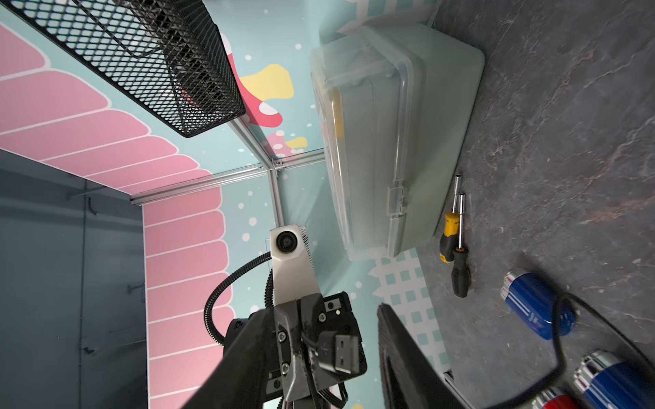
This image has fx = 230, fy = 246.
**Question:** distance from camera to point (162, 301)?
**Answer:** Roughly 80.9 centimeters.

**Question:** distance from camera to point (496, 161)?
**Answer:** Roughly 31.8 centimeters.

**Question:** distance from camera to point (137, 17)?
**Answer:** Roughly 17.2 centimeters.

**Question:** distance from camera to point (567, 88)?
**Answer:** Roughly 21.5 centimeters.

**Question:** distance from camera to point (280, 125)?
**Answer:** Roughly 66.7 centimeters.

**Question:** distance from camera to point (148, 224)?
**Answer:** Roughly 87.0 centimeters.

